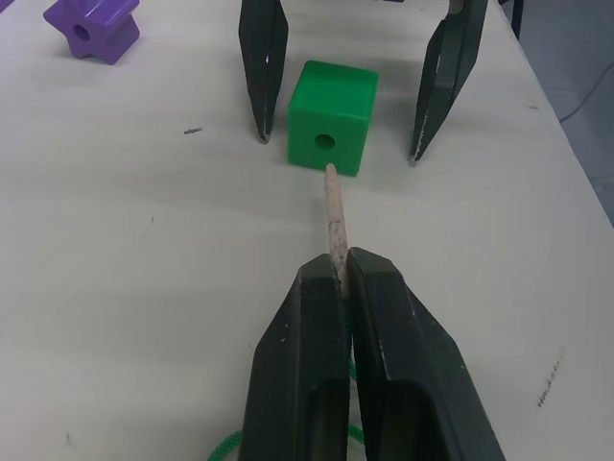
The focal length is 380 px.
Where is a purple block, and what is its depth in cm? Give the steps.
Location: (99, 28)
Edge pixels: (60, 32), (138, 32)
Apparent span = 138 - 60 = 78 px
True span ≈ 3.5 cm
Distance = focal length * true span / apparent span = 380 * 3.5 / 78 = 17.1 cm
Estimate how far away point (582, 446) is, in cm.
9.6
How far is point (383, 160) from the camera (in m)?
0.152
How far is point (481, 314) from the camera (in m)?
0.115
